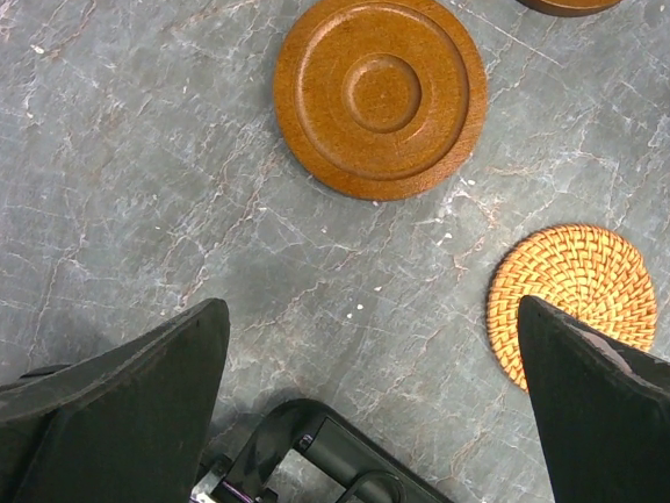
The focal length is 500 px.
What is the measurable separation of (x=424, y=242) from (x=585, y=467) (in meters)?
0.177

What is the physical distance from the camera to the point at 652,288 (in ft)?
0.871

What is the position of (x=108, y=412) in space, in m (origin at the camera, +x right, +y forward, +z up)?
(-0.037, 0.085, -0.026)

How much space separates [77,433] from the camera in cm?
7.6

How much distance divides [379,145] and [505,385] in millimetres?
148

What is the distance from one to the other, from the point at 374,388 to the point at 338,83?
0.530ft

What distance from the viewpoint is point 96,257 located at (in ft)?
0.877

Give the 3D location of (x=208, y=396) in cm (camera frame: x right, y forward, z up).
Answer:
(-3.2, 13.3, -3.8)

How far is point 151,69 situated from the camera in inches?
10.36

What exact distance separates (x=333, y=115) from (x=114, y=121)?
0.368ft

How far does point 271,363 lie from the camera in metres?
0.271

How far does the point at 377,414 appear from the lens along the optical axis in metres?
0.272

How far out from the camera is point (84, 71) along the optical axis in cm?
26.3

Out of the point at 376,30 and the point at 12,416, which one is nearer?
the point at 12,416

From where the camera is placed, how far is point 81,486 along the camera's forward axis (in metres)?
0.078

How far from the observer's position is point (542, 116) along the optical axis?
266 mm

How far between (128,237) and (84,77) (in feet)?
0.275

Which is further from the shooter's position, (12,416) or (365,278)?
(365,278)

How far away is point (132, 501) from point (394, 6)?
241 mm

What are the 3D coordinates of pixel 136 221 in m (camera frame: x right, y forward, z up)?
(-0.101, 0.267, 0.016)
